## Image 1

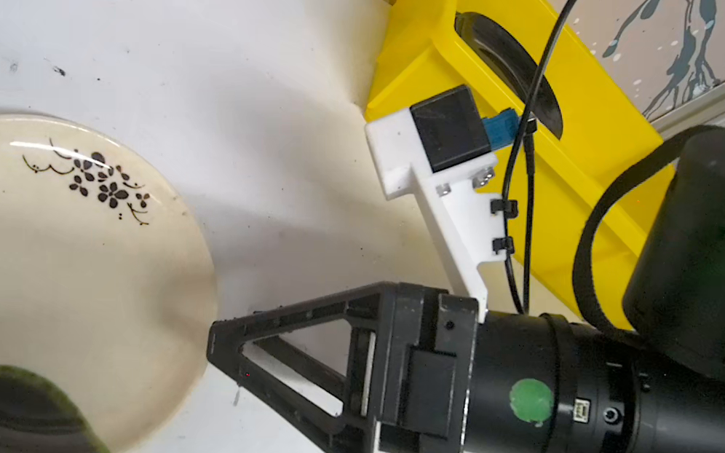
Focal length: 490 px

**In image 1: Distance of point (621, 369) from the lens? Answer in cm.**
20.4

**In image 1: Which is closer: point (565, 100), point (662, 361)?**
point (662, 361)

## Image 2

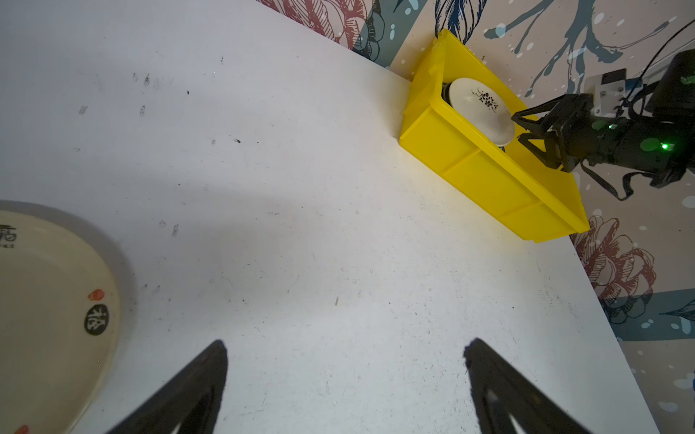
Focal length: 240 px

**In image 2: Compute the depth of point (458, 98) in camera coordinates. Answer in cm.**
45.3

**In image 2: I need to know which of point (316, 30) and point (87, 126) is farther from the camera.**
point (316, 30)

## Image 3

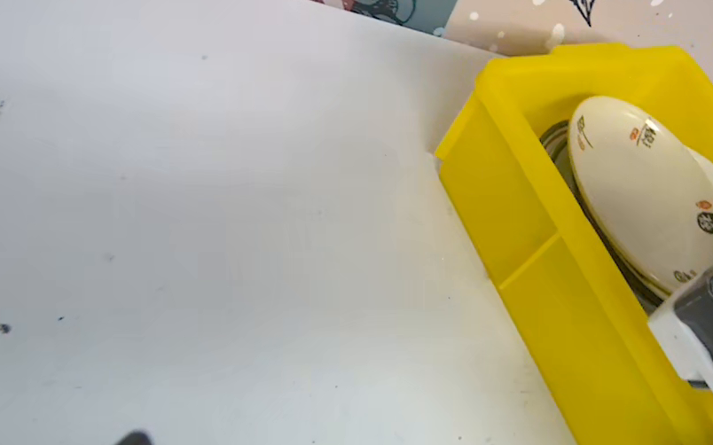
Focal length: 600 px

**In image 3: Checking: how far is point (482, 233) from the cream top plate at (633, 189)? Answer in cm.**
10.8

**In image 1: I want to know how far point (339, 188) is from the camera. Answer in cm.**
37.7

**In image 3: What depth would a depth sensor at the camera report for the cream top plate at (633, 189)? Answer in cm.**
38.7

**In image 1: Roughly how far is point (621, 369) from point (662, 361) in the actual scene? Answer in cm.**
1.3

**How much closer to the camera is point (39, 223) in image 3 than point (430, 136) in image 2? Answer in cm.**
5.2

